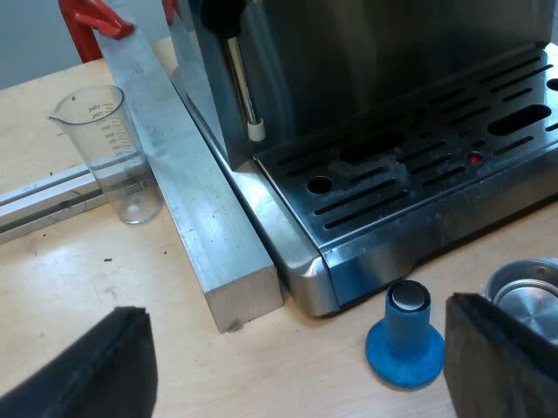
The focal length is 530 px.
| z offset the table at column 70, row 279 from the metal holder at column 523, row 290 | 9.3 cm |
| estimated depth of point column 198, row 184 | 42.3 cm |
| the blue tamper at column 405, row 335 depth | 31.4 cm |
| range to point column 533, row 280 | 34.7 cm |
| viewer distance to point column 542, row 70 | 45.9 cm |
| viewer distance to the espresso machine at column 392, row 113 | 44.4 cm |
| sensor-to-point column 59, row 337 distance | 40.4 cm |
| point column 438, row 164 distance from viewpoint | 39.5 cm |
